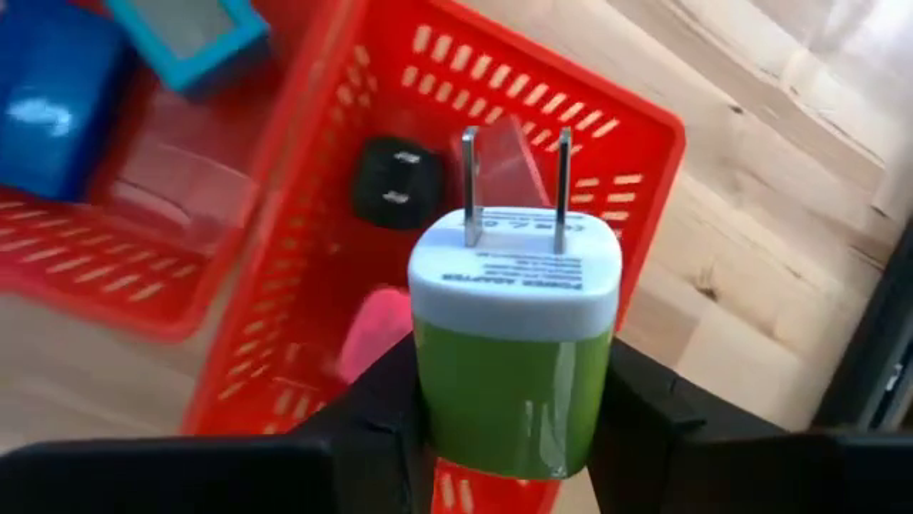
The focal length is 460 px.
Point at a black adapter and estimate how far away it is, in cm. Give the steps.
Pixel: (388, 182)
Edge pixels: (354, 174), (443, 193)
Span in the image = sqrt((443 - 354)**2 + (193 - 174)**2) = 91 px
Actual span ~ 3.1 cm
Distance from the camera = focal length * actual span / span in the image = 460 * 3.1 / 91 = 15.7 cm
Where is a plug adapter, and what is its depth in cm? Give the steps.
Pixel: (514, 350)
Edge pixels: (411, 304), (616, 304)
Span in the image = 616 - 411 = 205 px
Actual span ~ 2.9 cm
Distance from the camera = focal length * actual span / span in the image = 460 * 2.9 / 205 = 6.5 cm
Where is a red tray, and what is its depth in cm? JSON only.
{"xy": [321, 271], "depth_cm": 18.1}
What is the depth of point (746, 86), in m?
0.22
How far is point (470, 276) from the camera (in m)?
0.07
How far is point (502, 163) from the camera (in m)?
0.15
